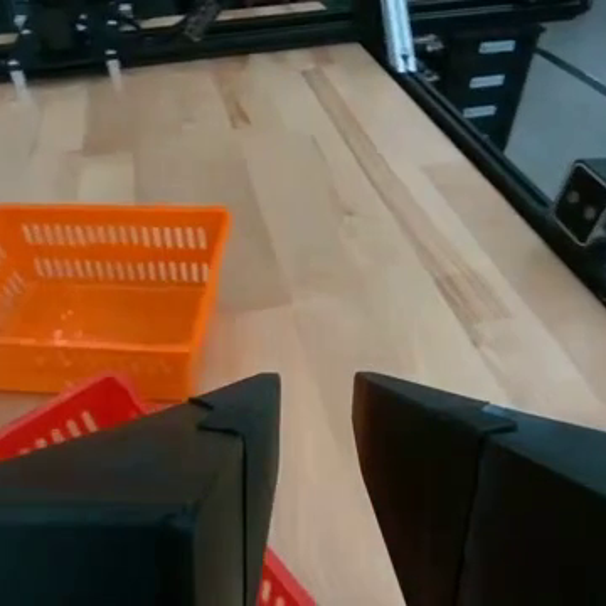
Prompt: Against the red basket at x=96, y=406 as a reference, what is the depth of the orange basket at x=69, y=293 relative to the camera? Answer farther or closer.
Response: Farther

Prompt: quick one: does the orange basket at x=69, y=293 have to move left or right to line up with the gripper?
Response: Right

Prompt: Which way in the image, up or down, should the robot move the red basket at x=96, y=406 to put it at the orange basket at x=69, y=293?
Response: Up

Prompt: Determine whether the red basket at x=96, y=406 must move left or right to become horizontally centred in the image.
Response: Right

